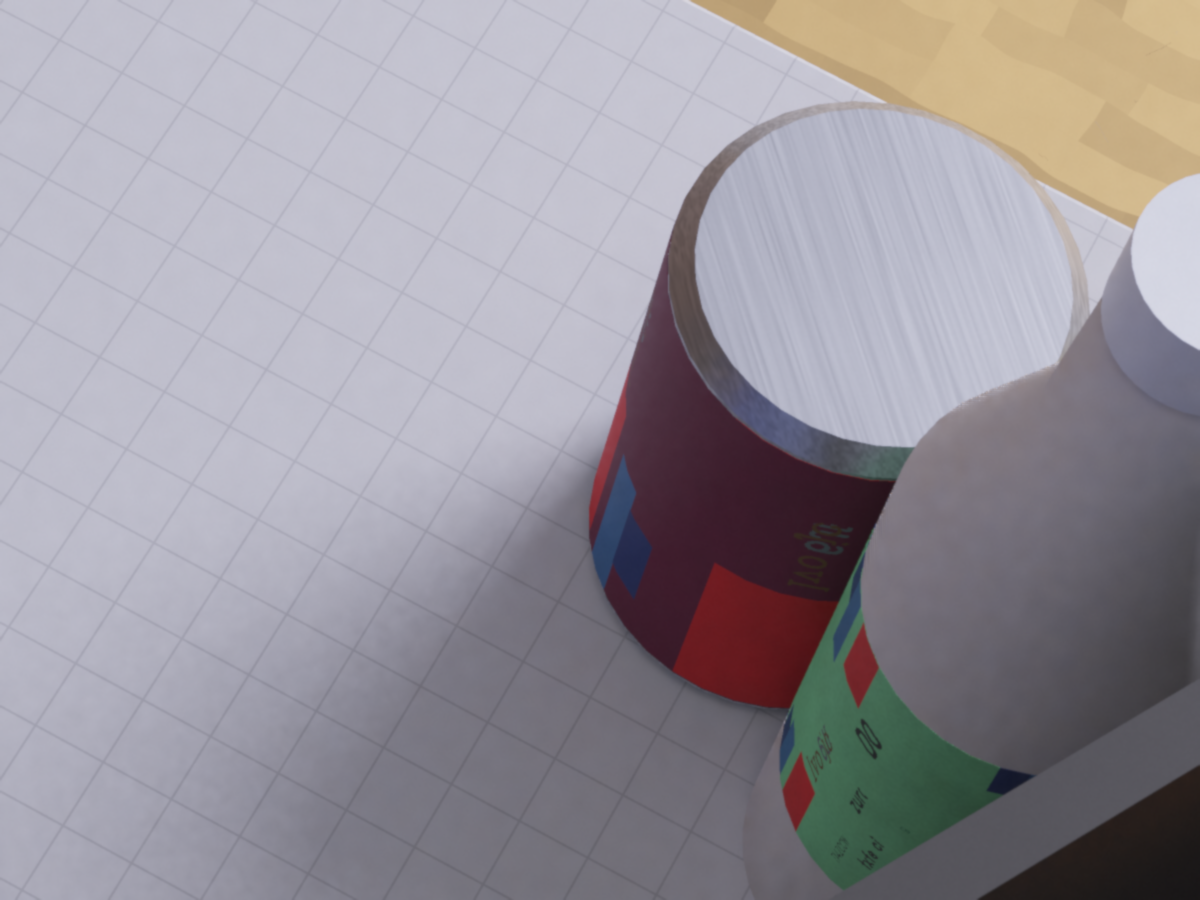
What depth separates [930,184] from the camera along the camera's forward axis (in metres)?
0.693

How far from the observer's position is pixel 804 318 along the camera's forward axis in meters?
0.678

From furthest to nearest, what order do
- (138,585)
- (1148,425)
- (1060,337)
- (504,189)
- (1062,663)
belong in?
1. (504,189)
2. (138,585)
3. (1060,337)
4. (1062,663)
5. (1148,425)

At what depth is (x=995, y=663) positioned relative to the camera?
0.617 metres

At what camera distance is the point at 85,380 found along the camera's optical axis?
0.777 m

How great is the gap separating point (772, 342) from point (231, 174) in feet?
0.550

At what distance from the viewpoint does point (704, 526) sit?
0.709 m

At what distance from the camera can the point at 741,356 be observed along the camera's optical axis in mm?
673

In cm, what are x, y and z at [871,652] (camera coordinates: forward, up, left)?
(64.7, -3.3, -4.4)

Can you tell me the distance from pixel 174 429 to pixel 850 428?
16.3 centimetres

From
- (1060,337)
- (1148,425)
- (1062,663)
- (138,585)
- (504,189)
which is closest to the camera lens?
(1148,425)

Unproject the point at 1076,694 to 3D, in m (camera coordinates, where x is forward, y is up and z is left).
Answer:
(0.616, -0.038, -0.074)

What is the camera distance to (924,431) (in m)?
0.671

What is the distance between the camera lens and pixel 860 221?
0.688 meters

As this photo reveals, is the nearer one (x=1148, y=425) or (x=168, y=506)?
(x=1148, y=425)

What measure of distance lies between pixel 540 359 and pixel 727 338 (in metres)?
0.123

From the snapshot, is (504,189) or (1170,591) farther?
(504,189)

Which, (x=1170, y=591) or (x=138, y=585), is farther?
(x=138, y=585)

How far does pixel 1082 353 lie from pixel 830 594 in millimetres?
147

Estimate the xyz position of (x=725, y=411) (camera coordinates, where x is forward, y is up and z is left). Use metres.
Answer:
(0.675, 0.007, -0.021)

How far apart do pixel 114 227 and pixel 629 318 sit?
104 millimetres

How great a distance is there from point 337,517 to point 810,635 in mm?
101

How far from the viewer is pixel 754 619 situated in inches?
28.65
